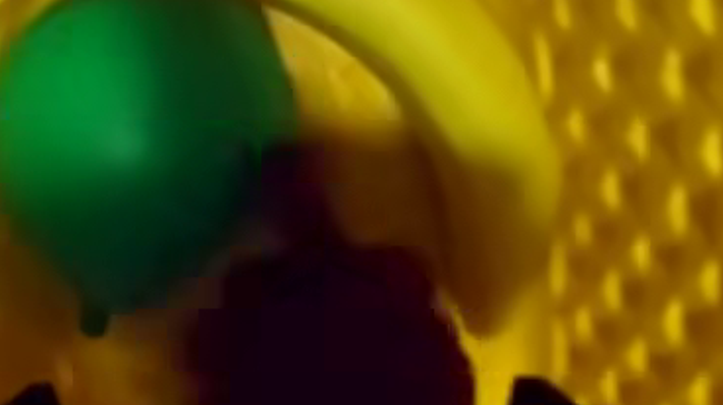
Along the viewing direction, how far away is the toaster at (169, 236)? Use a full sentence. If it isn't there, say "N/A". N/A
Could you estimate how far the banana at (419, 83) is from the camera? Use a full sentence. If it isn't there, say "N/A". The z-distance from the camera to the banana at (419, 83) is 17.0 cm.
